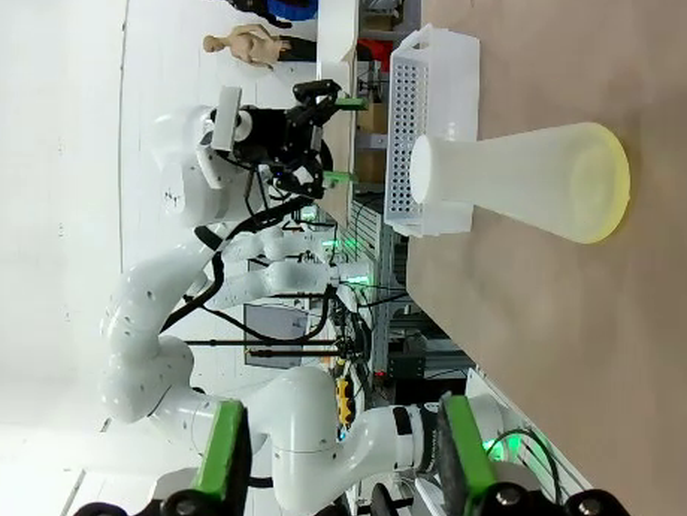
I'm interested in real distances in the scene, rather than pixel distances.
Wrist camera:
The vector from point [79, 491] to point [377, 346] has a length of 2.5 metres.
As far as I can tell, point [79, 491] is 3.1 metres from the camera.
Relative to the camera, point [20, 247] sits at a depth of 4.3 metres.
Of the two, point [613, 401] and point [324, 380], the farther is point [324, 380].
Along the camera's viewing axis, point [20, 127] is 4.1 metres out.
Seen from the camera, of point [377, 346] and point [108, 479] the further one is point [108, 479].
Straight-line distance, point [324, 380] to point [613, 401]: 0.5 metres.
